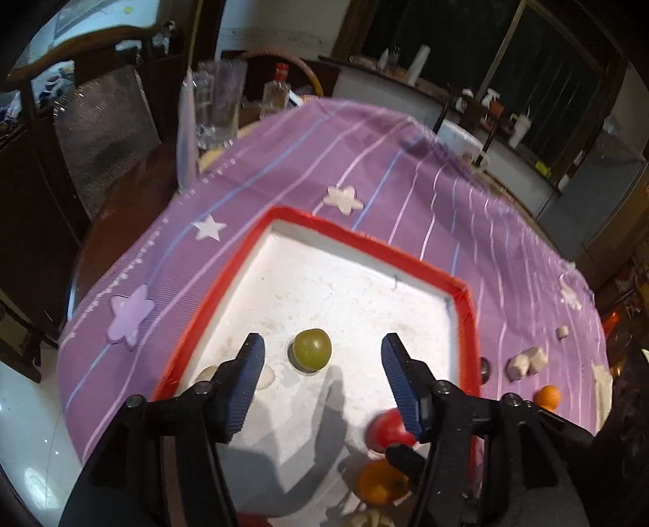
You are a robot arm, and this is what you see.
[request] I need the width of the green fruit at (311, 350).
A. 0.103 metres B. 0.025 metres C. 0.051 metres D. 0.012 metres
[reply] B
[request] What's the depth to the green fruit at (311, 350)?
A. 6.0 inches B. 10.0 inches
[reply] A
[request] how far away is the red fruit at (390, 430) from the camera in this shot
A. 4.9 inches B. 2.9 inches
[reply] A
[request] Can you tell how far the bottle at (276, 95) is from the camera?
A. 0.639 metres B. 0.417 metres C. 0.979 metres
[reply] B
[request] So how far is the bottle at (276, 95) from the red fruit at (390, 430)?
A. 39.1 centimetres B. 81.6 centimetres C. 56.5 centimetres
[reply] C
